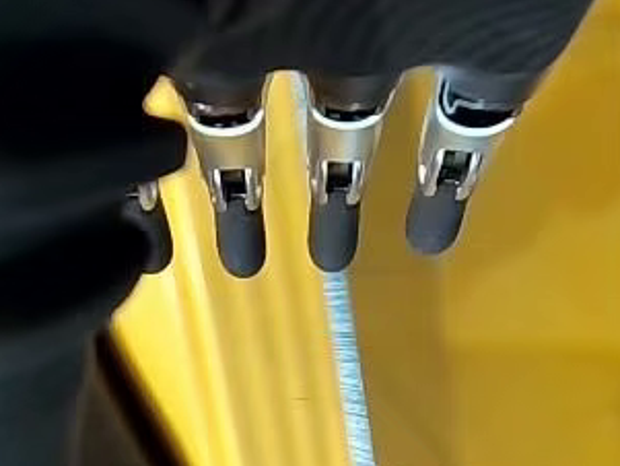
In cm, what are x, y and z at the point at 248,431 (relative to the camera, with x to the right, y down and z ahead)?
(-1.8, 5.6, 17.6)

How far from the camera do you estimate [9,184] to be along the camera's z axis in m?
0.05

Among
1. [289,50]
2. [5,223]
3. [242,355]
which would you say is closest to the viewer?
[5,223]

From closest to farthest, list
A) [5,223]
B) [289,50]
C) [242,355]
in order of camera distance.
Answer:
[5,223] → [289,50] → [242,355]

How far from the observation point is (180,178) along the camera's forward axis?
6.93 inches

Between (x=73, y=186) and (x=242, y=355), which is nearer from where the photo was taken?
(x=73, y=186)

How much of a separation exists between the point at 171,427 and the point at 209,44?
0.16 metres

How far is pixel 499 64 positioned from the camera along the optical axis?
9.2 centimetres

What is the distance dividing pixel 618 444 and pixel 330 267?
345 mm

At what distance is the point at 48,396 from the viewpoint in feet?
0.20

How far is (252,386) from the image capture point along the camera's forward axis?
17.8 cm

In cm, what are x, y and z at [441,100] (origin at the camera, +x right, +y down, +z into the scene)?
(2.5, -2.4, 13.1)

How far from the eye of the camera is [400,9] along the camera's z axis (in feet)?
0.26

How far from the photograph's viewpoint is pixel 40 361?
5.9 centimetres

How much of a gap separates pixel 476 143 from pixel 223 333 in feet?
0.27

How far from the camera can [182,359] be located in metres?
0.19

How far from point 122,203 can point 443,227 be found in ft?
0.34

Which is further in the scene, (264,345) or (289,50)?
(264,345)

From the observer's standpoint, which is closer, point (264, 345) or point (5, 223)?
point (5, 223)

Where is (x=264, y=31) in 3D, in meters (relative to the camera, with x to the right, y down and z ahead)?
(-0.005, -0.021, 0.077)

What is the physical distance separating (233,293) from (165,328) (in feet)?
0.10

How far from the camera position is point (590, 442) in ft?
1.42

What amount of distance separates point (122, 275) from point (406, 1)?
4.3cm
